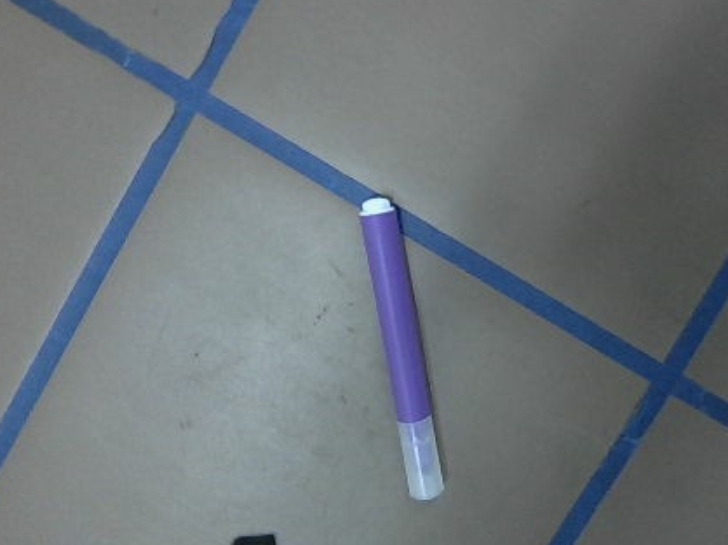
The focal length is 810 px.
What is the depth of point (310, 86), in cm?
34.9
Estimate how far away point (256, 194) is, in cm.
35.4
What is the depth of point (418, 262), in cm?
35.7
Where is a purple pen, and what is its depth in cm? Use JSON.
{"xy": [385, 246], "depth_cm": 34.4}
